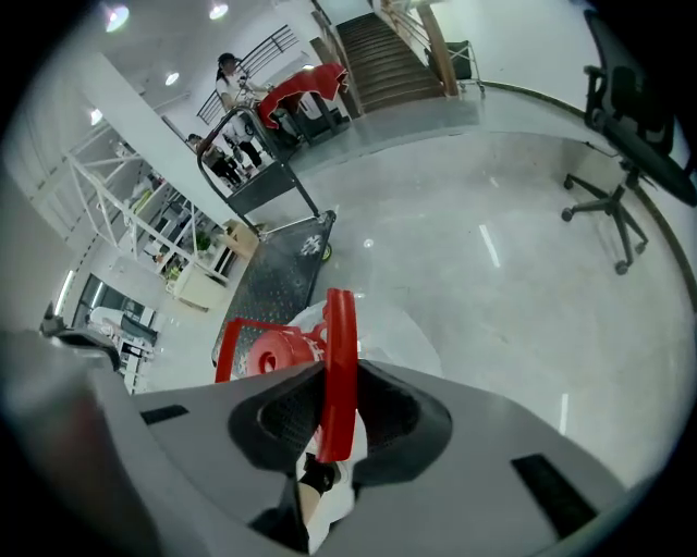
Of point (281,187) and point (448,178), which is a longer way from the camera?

point (448,178)

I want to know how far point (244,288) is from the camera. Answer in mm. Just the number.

878

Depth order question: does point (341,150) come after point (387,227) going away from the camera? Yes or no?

yes

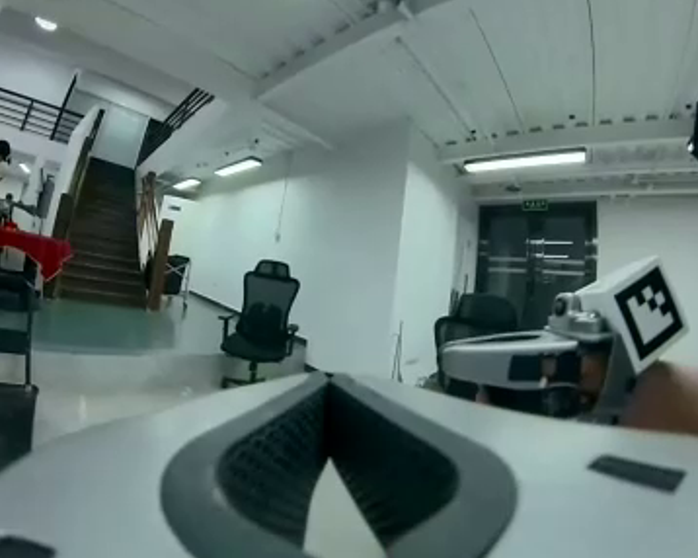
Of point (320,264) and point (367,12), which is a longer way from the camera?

point (320,264)

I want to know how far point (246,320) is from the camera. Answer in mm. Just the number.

2569

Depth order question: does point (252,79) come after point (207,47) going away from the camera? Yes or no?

yes

